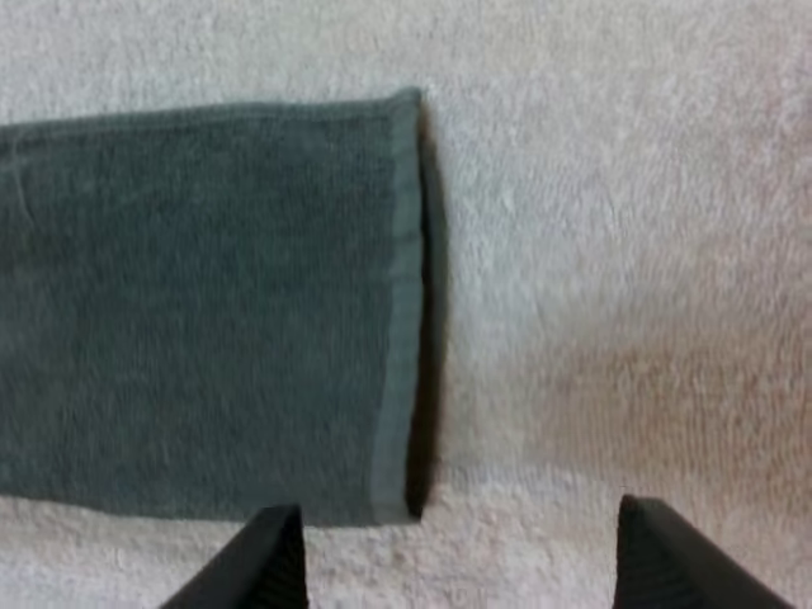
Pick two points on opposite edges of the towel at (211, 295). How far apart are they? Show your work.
Real size ≈ 15.5 cm
Edges: (211, 108), (211, 518)
Apparent size = 518 − 108 = 410 px
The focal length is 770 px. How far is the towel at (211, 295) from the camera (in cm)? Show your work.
Distance = focal length × real size ÷ apparent size = 770 × 15.5 ÷ 410 = 29.1 cm
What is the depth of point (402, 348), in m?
0.277
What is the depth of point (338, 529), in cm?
28.4
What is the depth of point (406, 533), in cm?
27.8
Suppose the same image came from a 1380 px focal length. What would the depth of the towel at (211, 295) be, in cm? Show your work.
Distance = focal length × real size ÷ apparent size = 1380 × 15.5 ÷ 410 = 52.2 cm
